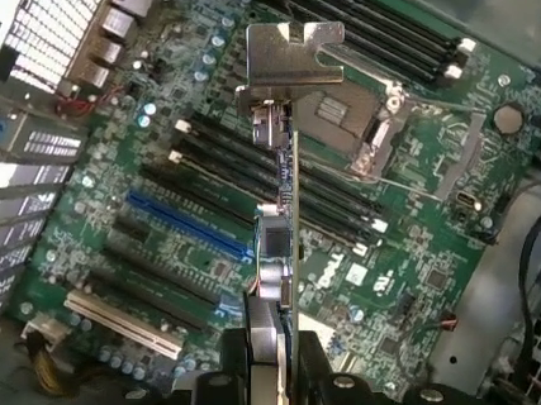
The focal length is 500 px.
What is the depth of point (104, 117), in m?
0.346
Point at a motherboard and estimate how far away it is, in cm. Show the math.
Location: (417, 151)
Edges: (96, 107), (469, 276)
Span in pixels = sqrt((469 - 96)^2 + (276 - 107)^2) = 409 px
Real span ≈ 28.6 cm
Distance = focal length * real span / span in pixels = 500 * 28.6 / 409 = 35.0 cm
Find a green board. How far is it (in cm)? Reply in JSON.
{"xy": [417, 271], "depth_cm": 34.9}
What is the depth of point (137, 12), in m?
0.314
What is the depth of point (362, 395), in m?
0.101
